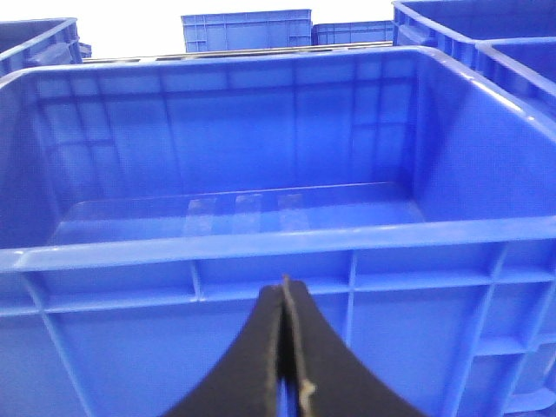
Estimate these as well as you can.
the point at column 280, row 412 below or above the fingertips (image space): below
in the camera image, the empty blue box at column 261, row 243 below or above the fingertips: above
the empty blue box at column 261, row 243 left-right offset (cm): 0.8 left
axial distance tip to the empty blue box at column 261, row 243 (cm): 5.2
